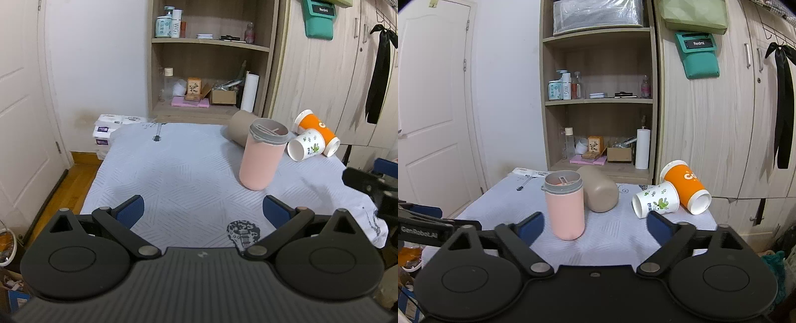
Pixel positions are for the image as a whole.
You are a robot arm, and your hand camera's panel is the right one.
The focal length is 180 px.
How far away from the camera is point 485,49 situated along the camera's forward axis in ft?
3.423

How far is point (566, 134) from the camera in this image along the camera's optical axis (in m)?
0.943

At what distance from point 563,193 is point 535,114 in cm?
107.2

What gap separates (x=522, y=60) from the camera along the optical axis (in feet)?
3.436

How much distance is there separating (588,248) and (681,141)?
1.703 feet

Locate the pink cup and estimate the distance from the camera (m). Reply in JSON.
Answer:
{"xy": [564, 206], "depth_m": 0.277}

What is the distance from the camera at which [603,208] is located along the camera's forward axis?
1.252ft

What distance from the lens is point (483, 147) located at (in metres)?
1.391

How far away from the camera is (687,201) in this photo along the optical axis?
1.196 feet

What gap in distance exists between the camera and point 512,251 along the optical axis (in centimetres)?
6.3

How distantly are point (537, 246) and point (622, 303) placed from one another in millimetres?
292

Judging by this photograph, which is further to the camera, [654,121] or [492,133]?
[492,133]

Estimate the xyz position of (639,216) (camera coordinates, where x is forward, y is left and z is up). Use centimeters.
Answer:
(37.0, -9.2, -9.1)

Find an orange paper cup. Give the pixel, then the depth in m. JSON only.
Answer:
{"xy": [687, 190], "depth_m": 0.370}

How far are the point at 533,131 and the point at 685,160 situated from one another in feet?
3.293

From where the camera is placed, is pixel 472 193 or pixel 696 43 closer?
pixel 696 43

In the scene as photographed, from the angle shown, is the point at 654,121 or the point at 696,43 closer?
the point at 696,43

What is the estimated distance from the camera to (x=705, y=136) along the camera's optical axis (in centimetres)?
58.5

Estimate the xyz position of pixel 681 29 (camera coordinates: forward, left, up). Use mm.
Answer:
(434, -292, 484)

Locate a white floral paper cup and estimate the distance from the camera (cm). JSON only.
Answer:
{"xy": [656, 200], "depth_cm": 34.5}

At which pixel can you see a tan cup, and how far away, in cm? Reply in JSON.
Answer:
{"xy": [600, 189], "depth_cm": 36.4}
